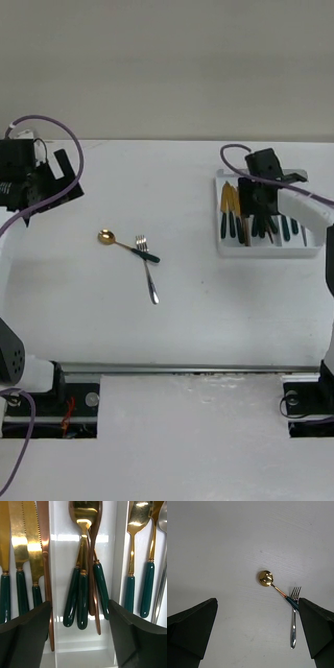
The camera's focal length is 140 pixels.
Operator: Current distance from fingertips to the spoon at (265, 578)? Reply in plain English.
Robot: The spoon at (265, 578) sits 20.6 centimetres from the gripper's fingertips.
